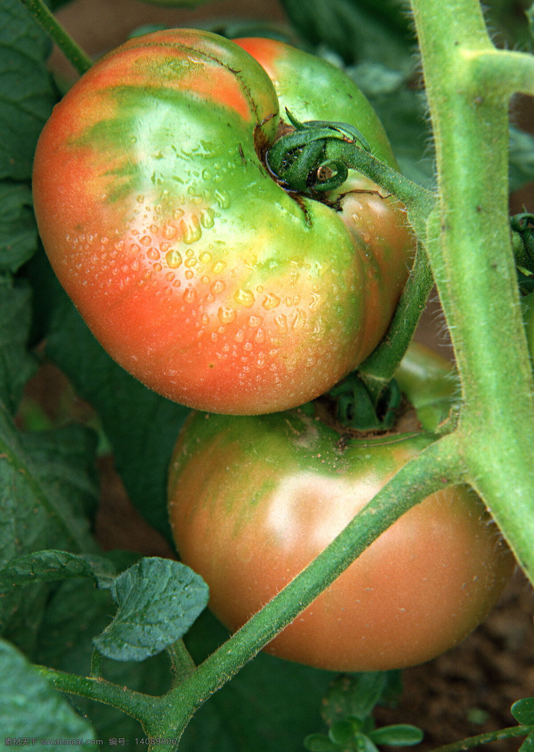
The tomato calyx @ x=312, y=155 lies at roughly 22.8 cm from the camera.
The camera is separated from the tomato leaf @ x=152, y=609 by 22.2 cm.
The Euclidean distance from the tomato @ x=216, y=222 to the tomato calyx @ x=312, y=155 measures 2.9 cm.
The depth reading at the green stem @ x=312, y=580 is 21.9 cm.
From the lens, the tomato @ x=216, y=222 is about 21.6 cm away.
